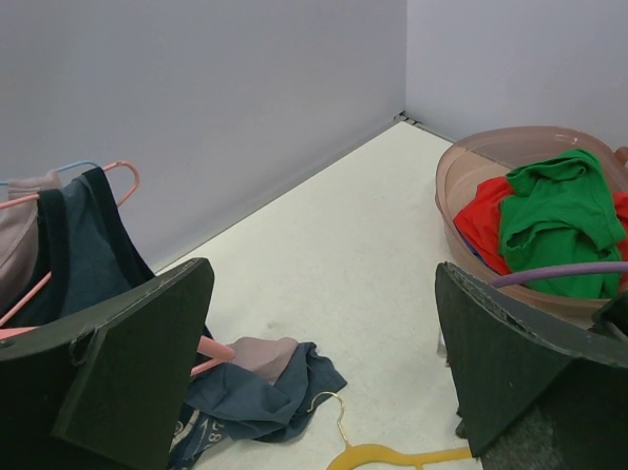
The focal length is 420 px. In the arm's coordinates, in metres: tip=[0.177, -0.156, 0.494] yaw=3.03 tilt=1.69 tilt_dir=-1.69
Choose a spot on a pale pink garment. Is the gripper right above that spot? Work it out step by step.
Pale pink garment: pixel (17, 219)
Where the gripper would land: below the image
Offset right in the image ≈ -0.310 m
Offset up in the image ≈ 0.178 m
Image right, in the arm's axes = (cos(yaw), sin(yaw)) = (cos(3.03), sin(3.03)) = (-0.994, 0.111)
Image up, in the arm's axes = (-sin(yaw), cos(yaw)) = (-0.111, -0.994)
Move = offset right · image right + offset up · image up = -0.310 · (-0.994, 0.111) + 0.178 · (-0.111, -0.994) = (0.288, -0.211) m
New position = tip + move = (0.177, -0.156) + (0.288, -0.211) = (0.465, -0.367) m
Distance to move = √(0.288² + (-0.211)²) = 0.357 m
Lined up (within 0.02 m)? 0.357 ≥ 0.02, so no
